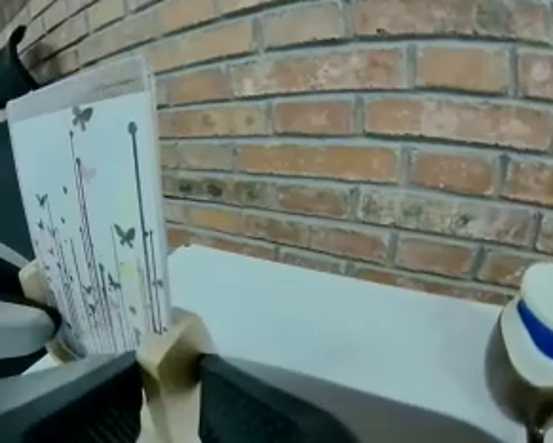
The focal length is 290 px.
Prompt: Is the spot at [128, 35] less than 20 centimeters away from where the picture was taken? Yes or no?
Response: no

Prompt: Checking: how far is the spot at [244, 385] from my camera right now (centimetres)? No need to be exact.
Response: 8

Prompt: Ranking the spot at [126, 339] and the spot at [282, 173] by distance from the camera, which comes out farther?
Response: spot at [282, 173]

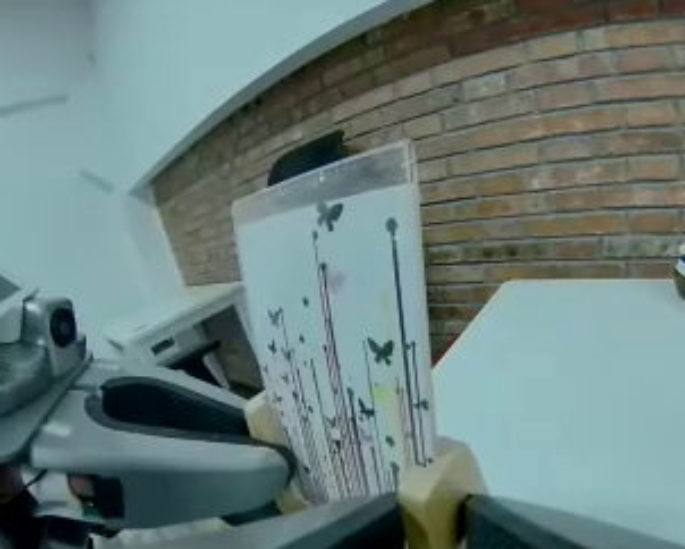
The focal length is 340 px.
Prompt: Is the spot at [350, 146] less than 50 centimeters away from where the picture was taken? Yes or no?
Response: no

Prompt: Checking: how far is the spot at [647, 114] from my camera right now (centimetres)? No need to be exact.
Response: 51

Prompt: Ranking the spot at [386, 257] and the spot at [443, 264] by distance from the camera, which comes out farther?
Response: spot at [443, 264]

